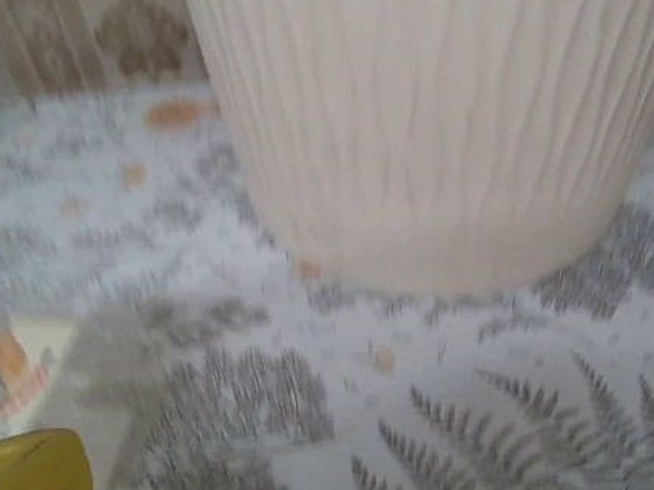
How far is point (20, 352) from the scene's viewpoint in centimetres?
20.6

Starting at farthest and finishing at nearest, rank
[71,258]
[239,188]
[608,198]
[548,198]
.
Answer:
[239,188] → [71,258] → [608,198] → [548,198]

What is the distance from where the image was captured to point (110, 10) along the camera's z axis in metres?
0.448

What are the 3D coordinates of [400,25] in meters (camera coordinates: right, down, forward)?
(0.022, -0.066, 0.179)

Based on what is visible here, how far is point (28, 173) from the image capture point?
1.262 ft

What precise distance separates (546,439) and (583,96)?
130 mm

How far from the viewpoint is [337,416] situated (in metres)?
0.244

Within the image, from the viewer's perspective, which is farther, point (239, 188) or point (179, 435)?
point (239, 188)

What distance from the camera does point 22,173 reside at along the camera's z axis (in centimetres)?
38.5

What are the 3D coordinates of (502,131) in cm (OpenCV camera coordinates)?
(6.1, -4.0, 20.6)

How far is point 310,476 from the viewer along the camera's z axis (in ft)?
0.747

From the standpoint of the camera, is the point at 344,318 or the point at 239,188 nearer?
the point at 344,318

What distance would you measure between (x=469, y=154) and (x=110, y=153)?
0.859 feet

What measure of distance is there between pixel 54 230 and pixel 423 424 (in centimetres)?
22.9

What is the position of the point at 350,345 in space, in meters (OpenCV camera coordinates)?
(0.011, 0.045, 0.268)

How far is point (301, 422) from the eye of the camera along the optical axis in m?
0.244

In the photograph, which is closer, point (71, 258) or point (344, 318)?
point (344, 318)

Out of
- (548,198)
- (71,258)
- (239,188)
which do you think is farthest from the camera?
(239,188)

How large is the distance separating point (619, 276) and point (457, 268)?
0.286 ft

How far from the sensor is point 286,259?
310 millimetres

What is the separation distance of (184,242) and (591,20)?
0.227m

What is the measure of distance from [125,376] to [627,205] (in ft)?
0.875

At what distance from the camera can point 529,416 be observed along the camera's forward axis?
235mm
